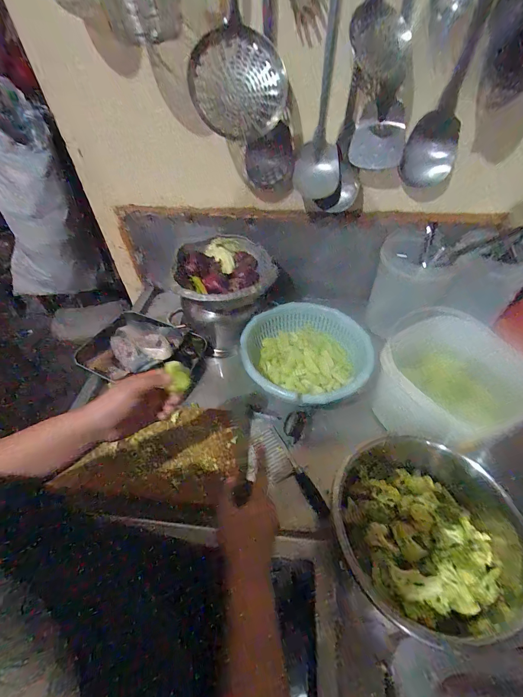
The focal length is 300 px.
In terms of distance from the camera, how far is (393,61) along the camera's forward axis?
511 millimetres

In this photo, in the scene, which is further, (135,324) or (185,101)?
(135,324)

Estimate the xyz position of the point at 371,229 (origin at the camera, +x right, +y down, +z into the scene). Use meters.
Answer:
(0.273, -0.297, 0.742)

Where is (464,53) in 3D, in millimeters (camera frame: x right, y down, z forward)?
(341, -496, 501)

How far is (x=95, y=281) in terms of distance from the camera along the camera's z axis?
5.114 ft

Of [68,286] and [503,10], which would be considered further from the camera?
[68,286]

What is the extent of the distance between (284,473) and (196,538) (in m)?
0.18

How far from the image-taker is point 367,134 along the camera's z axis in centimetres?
59.0

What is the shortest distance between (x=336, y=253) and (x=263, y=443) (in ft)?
1.73

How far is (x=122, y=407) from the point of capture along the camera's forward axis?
0.35m

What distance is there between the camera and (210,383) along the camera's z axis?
770 millimetres

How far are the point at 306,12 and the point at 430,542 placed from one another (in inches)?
34.27

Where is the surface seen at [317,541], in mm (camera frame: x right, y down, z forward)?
(88, 302, 466)

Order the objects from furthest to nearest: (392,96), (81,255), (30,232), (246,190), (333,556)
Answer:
(81,255) → (30,232) → (246,190) → (392,96) → (333,556)

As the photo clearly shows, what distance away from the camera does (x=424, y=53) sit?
508 millimetres

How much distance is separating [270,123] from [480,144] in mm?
427

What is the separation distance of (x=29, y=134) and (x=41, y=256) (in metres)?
0.60

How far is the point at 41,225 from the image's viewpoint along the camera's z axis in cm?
123.3

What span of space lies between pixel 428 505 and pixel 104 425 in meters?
0.48

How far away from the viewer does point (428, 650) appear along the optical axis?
15.44 inches

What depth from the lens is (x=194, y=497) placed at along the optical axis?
503mm

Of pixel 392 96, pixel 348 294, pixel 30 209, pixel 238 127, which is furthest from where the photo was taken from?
pixel 30 209

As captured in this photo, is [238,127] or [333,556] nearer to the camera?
[333,556]
